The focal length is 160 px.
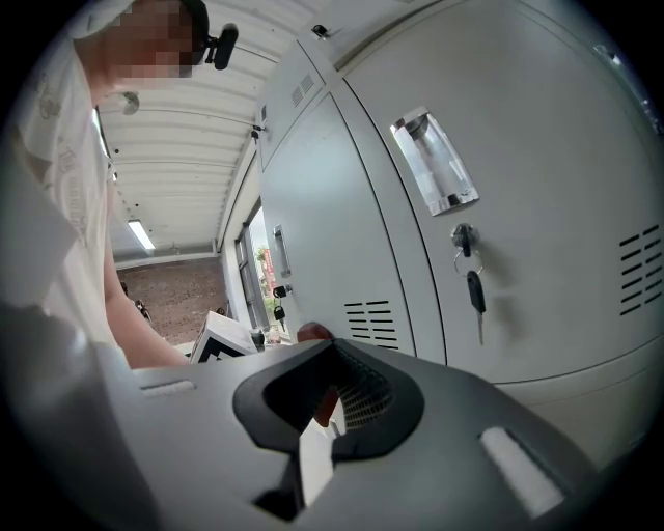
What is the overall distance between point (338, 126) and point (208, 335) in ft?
0.97

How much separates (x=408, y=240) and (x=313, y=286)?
161 mm

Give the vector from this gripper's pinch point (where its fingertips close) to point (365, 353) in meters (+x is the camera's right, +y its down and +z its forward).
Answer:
(0.026, 0.000, -0.023)

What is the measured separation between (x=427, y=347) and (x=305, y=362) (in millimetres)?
124

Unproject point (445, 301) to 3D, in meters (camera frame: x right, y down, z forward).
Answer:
(0.096, 0.033, 0.116)

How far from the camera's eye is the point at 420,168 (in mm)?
117

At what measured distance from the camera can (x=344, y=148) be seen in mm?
172

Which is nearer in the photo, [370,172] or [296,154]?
[370,172]

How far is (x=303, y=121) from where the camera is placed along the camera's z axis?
223 millimetres

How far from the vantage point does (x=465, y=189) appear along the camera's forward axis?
9.5 cm

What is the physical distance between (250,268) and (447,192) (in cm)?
285.7

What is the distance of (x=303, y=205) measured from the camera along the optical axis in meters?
0.24

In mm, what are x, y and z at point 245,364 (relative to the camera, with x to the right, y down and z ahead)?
(-43, 50, 63)

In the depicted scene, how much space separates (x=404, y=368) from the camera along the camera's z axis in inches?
2.59

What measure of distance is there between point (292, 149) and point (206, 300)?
3.67 metres

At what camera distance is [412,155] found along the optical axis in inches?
4.71

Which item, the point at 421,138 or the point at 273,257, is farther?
the point at 273,257

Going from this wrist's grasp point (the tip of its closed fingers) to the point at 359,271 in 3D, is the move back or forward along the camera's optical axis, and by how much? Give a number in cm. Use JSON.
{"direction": "forward", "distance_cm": 7.3}

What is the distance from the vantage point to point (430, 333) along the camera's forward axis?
0.13 m

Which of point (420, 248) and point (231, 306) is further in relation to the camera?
point (231, 306)

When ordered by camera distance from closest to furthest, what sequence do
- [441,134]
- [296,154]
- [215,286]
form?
[441,134]
[296,154]
[215,286]

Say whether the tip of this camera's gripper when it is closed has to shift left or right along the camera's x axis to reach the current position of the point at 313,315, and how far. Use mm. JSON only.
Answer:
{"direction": "left", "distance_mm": 26}

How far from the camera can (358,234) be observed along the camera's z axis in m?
0.17

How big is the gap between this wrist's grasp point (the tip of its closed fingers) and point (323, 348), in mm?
17

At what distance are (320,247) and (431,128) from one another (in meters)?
0.19

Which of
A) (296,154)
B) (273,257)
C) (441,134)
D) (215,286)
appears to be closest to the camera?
(441,134)

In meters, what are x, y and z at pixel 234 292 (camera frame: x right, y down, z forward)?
(-1.939, 0.601, 2.775)
